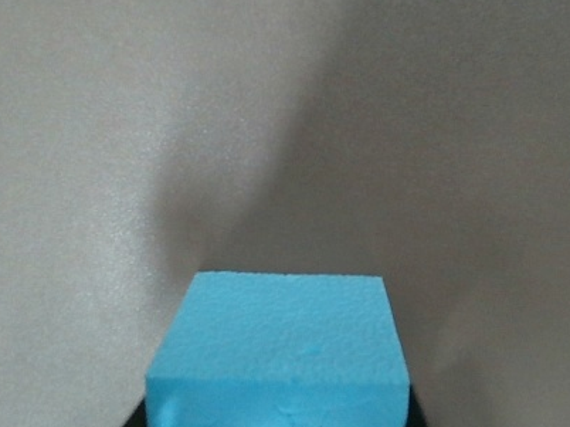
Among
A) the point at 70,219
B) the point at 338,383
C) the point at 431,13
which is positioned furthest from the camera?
the point at 70,219

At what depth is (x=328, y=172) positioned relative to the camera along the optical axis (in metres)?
0.165

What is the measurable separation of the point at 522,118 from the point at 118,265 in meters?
0.131

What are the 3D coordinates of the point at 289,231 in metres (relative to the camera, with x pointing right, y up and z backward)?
(0.002, -0.006, -0.170)

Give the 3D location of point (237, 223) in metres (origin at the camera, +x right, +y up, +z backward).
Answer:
(-0.014, -0.003, -0.170)

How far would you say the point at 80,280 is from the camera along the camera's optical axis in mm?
178

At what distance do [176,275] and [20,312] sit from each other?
0.173 feet

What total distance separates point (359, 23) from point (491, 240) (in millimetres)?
77

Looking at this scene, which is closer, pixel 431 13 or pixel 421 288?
pixel 431 13

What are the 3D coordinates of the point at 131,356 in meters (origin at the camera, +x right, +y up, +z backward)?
(-0.051, -0.047, -0.184)

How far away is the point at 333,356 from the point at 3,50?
0.125m

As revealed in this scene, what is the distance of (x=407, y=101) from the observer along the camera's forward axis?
158 millimetres

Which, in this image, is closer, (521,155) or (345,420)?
(345,420)

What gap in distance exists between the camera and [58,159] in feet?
0.548

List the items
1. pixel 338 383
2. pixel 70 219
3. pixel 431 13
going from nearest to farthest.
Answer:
pixel 338 383, pixel 431 13, pixel 70 219

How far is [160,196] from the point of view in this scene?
16.9cm

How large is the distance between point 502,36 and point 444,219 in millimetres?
56

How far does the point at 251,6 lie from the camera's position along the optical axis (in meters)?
0.153

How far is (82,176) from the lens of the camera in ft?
0.552

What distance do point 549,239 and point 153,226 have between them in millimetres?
123

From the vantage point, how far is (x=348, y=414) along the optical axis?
4.83 inches

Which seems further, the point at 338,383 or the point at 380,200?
the point at 380,200

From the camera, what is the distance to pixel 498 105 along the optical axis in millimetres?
157
